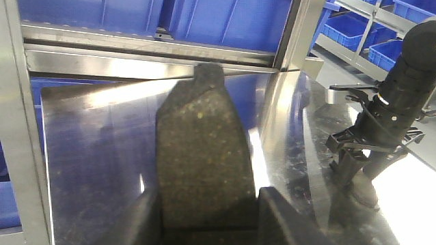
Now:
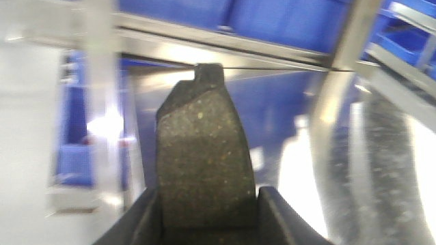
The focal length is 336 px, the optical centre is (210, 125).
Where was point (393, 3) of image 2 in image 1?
out of view
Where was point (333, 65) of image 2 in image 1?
[282, 66]
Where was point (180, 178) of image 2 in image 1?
moved
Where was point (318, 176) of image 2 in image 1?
hidden
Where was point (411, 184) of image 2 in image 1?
[376, 201]
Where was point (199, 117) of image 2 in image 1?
moved
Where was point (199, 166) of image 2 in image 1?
moved
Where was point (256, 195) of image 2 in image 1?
on the gripper
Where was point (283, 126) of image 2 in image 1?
hidden
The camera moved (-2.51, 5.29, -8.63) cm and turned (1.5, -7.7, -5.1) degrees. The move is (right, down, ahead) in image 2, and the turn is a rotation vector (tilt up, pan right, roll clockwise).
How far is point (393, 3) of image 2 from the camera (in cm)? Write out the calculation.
Match in image 1: out of view, so can't triangulate
Depth ≈ 88.3 cm
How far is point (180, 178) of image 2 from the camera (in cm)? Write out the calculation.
Match in image 1: it moved, so can't triangulate
Depth ≈ 11.2 cm
